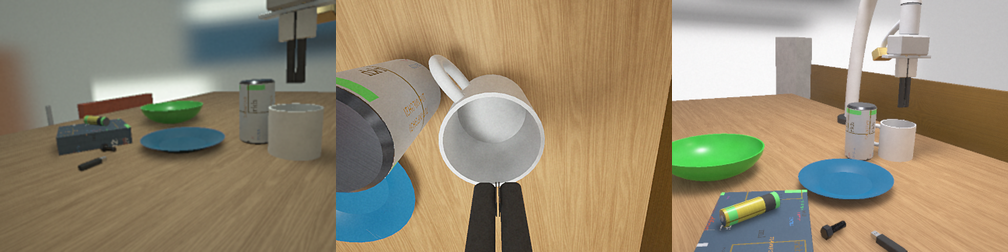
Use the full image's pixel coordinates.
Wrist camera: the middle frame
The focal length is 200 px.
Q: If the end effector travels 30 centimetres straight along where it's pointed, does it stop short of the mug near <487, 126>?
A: No.
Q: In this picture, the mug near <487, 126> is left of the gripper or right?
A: Left.
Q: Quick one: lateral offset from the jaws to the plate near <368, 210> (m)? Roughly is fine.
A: Left: 0.17 metres.
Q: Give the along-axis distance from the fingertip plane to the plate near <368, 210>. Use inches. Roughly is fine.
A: Approx. 4 inches.
